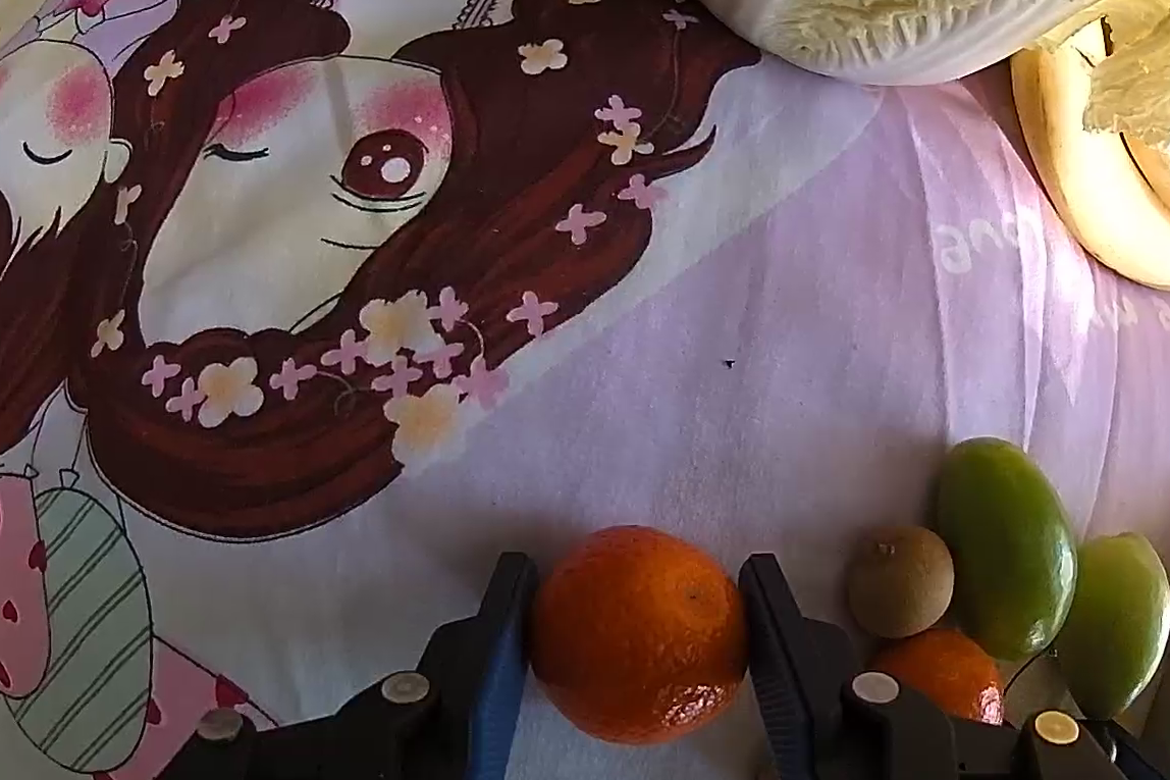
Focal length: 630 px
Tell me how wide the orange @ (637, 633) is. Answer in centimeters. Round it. 4 cm
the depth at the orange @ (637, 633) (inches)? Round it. 4 in
